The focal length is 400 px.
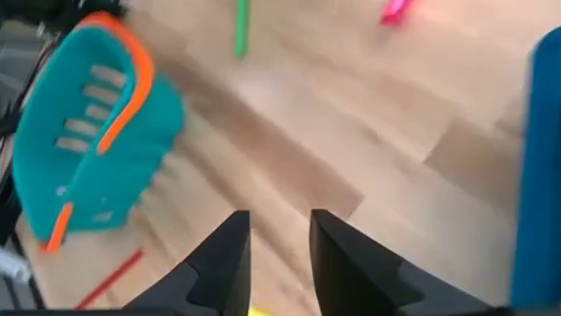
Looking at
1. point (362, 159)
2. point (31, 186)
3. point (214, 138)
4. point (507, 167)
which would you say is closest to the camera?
point (507, 167)

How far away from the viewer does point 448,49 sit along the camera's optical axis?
0.295 metres

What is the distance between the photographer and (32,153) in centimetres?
46.8

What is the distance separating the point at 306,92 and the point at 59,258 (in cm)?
42.3

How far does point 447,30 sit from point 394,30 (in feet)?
0.128

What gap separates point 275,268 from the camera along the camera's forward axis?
0.342m

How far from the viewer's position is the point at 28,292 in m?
0.563

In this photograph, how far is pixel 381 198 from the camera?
0.997 feet

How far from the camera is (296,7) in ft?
1.236

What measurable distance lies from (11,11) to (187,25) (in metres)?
0.222

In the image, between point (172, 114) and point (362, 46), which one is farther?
point (172, 114)

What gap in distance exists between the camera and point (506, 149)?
266 millimetres

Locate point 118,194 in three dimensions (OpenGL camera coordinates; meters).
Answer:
(-0.176, -0.040, -0.417)

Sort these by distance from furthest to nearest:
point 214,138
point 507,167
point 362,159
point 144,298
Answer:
1. point 214,138
2. point 362,159
3. point 507,167
4. point 144,298

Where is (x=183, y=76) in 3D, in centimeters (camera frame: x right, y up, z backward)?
(-11.2, 9.3, -44.8)

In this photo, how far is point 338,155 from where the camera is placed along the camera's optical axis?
1.077 feet

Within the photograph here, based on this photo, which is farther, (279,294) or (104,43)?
(104,43)

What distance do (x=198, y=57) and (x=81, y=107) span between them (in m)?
0.171

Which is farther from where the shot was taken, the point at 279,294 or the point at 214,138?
the point at 214,138

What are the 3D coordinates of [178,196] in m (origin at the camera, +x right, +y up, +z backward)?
(-0.110, -0.041, -0.421)

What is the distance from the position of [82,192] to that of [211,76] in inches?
6.94

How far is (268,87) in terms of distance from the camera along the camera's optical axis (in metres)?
0.380

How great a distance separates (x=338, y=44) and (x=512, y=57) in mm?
129
